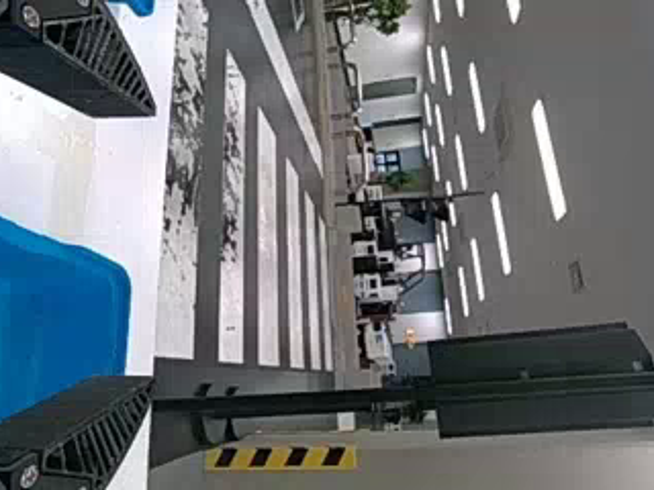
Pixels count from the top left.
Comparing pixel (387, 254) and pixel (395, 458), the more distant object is pixel (387, 254).
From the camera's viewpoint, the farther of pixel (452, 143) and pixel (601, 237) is pixel (452, 143).
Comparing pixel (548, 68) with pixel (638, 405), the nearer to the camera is pixel (638, 405).
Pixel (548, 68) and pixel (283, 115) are 274 centimeters apart.
